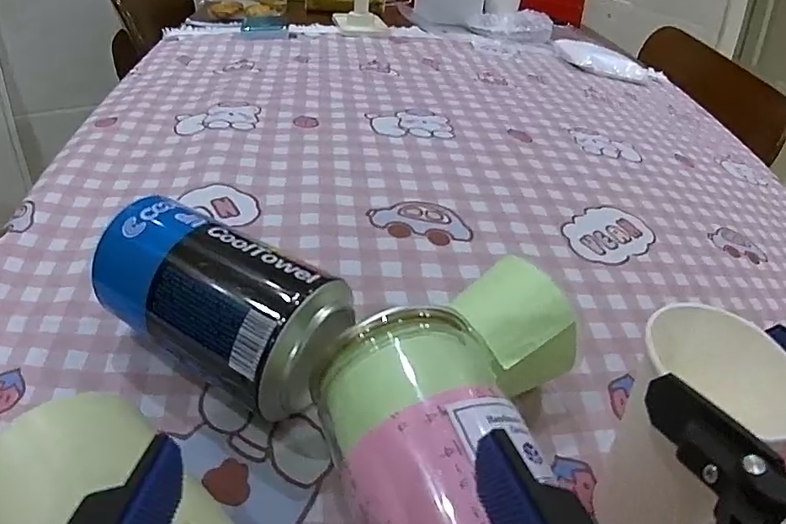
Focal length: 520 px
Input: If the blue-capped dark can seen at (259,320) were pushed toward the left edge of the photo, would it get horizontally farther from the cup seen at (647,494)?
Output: yes
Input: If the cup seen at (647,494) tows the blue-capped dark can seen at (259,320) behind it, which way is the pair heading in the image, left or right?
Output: right
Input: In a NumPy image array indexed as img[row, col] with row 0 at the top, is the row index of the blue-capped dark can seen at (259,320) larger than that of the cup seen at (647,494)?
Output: no
